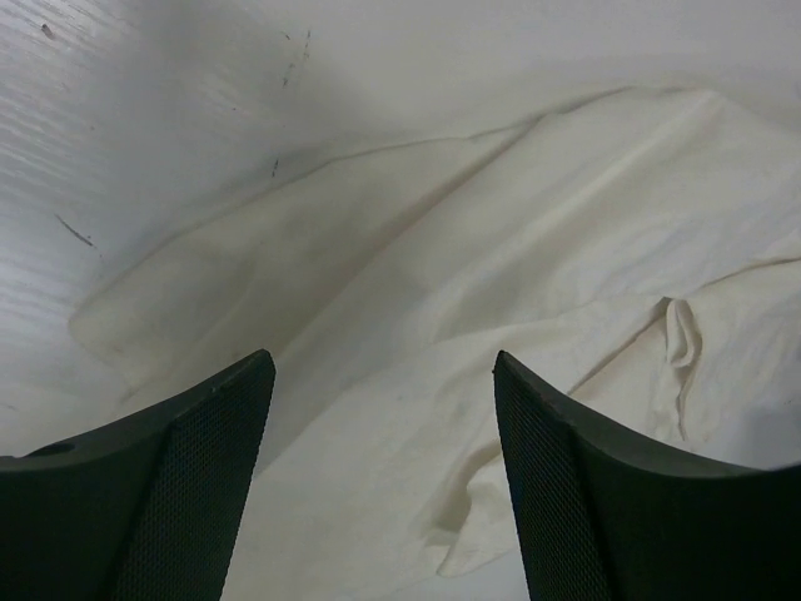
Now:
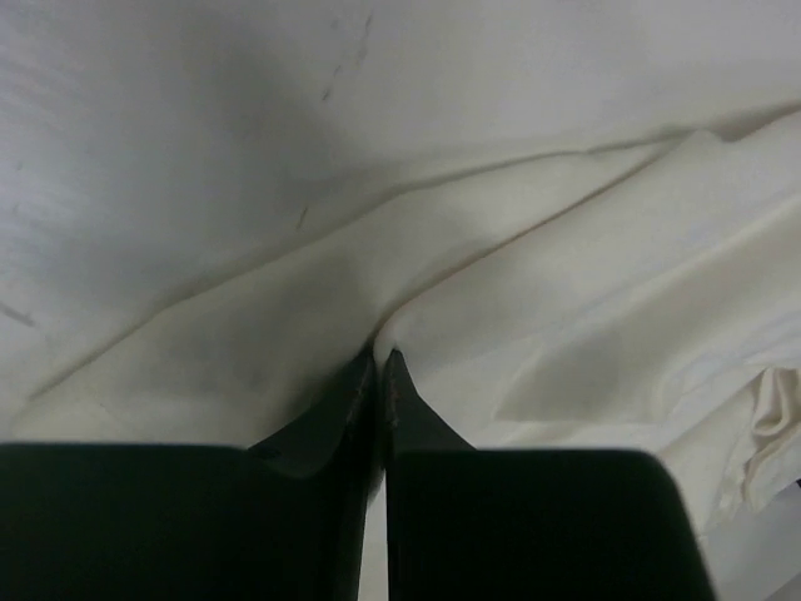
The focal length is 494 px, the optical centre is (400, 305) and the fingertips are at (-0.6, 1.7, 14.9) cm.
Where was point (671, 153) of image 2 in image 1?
[532, 130]
